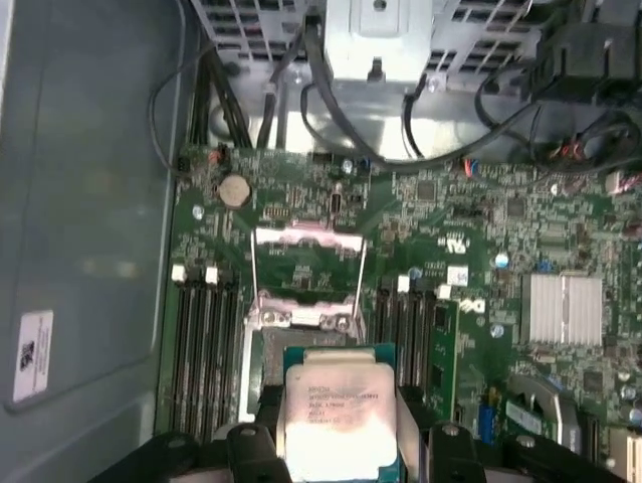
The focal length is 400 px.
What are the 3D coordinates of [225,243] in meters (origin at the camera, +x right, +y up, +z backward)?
(-0.061, -0.001, -0.257)

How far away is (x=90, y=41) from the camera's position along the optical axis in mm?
160

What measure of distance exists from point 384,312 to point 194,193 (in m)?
0.144

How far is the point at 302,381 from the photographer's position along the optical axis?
15.7cm

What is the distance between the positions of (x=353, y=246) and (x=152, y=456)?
169mm

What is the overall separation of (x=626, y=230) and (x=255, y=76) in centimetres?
26.7

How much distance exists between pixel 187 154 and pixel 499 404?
245mm

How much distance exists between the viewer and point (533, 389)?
20.0 cm

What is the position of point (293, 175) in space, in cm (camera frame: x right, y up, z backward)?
(-1.8, 4.3, -26.0)

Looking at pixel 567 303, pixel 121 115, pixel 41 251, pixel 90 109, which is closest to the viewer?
pixel 41 251

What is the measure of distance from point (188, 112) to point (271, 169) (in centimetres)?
7.4

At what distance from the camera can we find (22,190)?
0.415ft

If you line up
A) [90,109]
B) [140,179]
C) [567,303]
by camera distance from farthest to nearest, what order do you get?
[567,303], [140,179], [90,109]

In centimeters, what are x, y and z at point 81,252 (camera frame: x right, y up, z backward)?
(-10.1, -0.4, -16.6)

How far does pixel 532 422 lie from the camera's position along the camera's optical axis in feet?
0.631

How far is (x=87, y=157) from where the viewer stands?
16.4 centimetres

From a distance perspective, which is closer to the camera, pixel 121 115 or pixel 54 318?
pixel 54 318

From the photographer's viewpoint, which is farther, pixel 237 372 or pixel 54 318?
pixel 237 372

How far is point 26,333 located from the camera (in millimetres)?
139

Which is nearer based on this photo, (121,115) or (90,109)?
(90,109)

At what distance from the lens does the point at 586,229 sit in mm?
254

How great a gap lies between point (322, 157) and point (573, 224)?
167 millimetres

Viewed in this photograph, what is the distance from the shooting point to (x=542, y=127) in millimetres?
261
